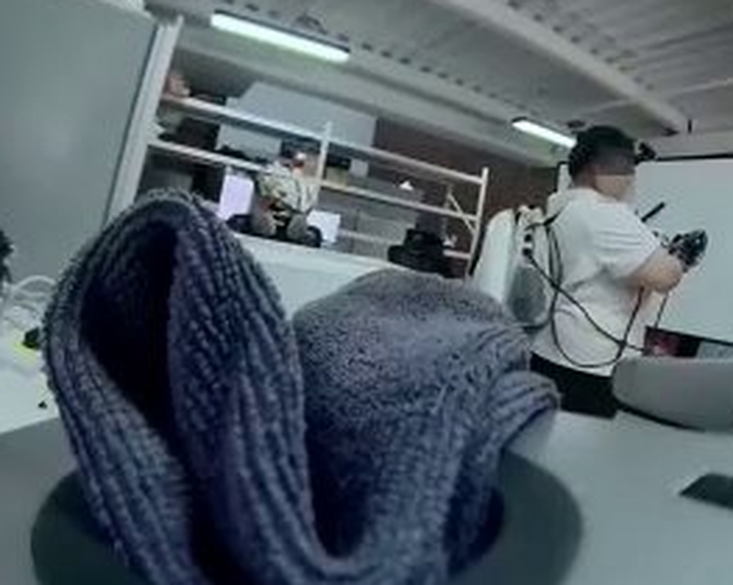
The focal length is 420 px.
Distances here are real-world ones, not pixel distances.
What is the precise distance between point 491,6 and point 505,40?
72.5 cm

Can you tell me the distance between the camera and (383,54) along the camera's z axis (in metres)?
3.87

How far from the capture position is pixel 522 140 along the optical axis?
4859mm

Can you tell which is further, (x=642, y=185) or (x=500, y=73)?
(x=500, y=73)

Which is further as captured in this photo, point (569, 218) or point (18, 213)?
point (569, 218)

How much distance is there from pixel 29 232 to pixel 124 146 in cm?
30.8

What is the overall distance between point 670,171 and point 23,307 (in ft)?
8.92

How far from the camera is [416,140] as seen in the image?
15.836 feet

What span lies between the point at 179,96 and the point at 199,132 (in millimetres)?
1580

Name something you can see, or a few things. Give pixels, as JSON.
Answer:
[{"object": "bunched blue cloth", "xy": [305, 430]}]

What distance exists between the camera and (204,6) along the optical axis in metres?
2.97

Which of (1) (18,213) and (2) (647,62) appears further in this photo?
(2) (647,62)

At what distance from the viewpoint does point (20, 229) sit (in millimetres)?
771

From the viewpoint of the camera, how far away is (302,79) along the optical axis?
3.82 meters

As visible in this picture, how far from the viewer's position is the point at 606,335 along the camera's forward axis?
1.31 metres

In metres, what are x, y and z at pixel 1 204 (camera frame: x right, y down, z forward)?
(-0.817, -0.145, 0.730)

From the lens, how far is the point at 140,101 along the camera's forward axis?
0.84m

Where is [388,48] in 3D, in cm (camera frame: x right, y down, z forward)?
(28.9, -240.1, 373.8)
